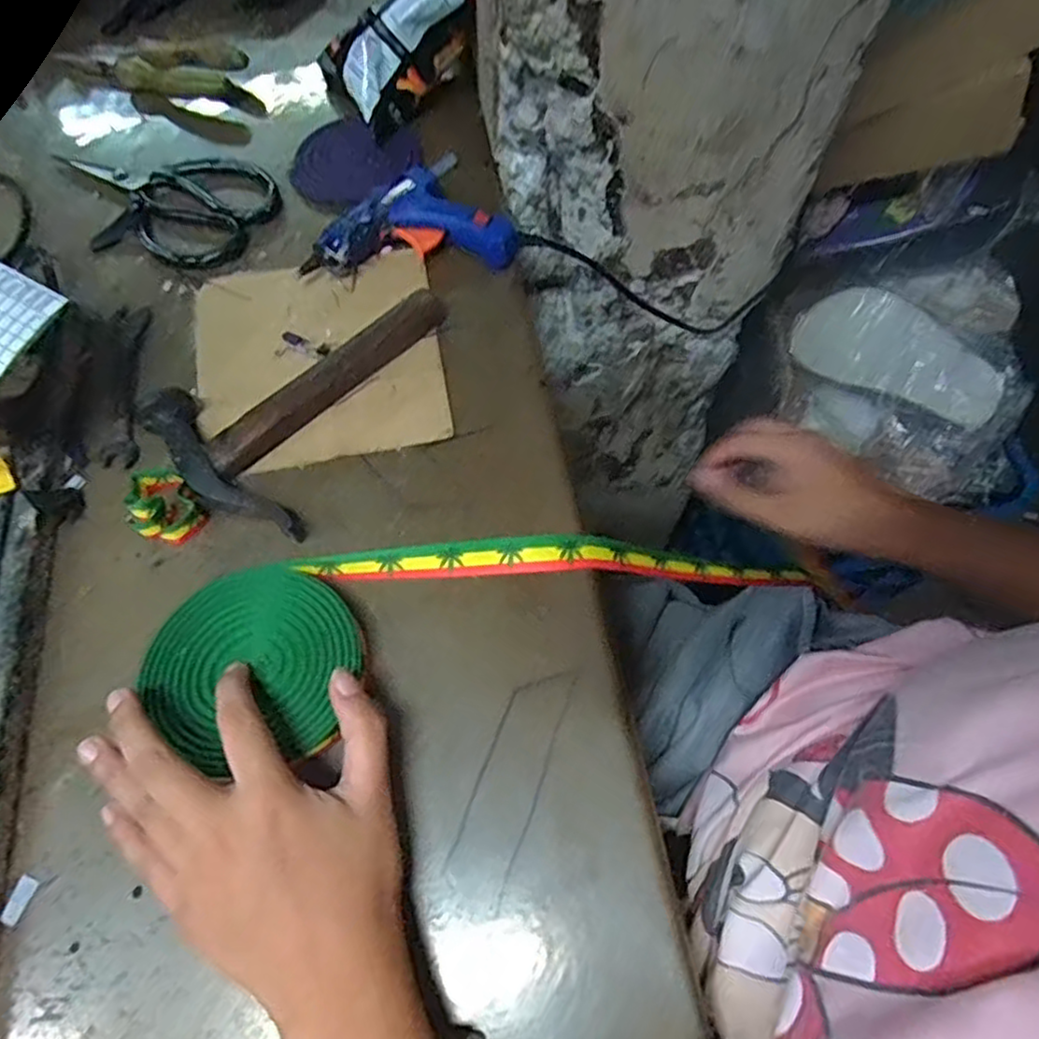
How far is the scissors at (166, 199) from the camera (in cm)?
49.4
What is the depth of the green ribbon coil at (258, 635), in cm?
34.3
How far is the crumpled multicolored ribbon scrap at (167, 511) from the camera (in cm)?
38.8
